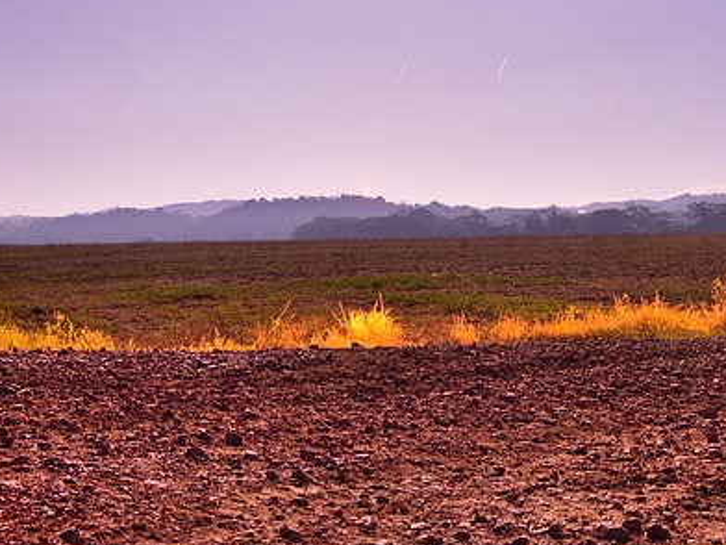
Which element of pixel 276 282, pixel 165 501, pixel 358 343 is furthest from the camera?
pixel 276 282

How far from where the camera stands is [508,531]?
5592 millimetres

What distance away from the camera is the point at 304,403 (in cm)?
909

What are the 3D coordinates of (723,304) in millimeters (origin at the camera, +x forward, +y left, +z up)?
(19366, -6818, -651)

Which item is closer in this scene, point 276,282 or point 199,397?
point 199,397

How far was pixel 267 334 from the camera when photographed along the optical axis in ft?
60.3

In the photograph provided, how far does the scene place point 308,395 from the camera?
9.37 meters

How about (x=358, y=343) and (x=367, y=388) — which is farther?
(x=358, y=343)

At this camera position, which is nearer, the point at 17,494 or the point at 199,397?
the point at 17,494

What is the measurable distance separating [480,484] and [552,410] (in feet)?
6.91

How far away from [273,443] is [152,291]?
96.1 feet

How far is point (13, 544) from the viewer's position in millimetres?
5612

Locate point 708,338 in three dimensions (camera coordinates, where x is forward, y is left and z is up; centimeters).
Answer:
(1240, -417, -82)

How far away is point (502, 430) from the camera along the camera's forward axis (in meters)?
7.95

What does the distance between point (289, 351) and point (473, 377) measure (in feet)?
8.37

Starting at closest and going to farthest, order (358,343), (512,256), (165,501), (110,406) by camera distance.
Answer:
(165,501)
(110,406)
(358,343)
(512,256)

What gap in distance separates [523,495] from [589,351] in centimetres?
517

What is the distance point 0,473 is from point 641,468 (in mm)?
3824

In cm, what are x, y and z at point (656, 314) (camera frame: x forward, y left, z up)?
(1541, -438, -64)

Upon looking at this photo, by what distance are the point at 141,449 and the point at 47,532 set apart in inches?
70.2

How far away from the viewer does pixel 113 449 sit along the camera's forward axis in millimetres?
7560

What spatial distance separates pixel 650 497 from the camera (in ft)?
19.8

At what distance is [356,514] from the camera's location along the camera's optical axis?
20.0 ft
